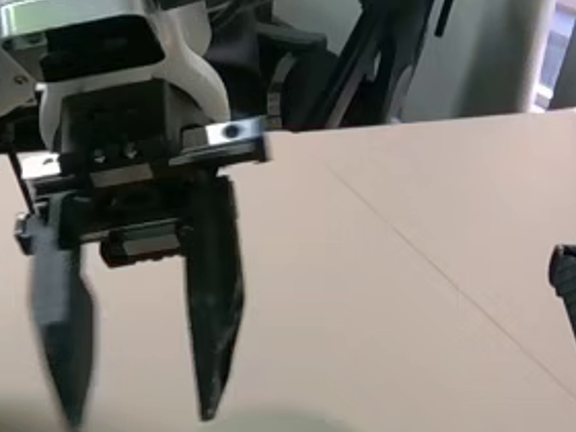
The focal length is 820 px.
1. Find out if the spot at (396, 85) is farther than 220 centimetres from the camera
no
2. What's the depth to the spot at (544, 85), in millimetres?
The camera is 1289 millimetres from the spot at (544, 85).
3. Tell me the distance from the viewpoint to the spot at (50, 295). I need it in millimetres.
Approximately 238 millimetres.
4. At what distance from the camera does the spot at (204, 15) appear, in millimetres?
Around 270 millimetres.
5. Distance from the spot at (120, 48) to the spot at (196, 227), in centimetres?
Around 6.2 centimetres, point to point.
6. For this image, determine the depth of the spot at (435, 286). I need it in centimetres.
Roughly 59.1 centimetres.
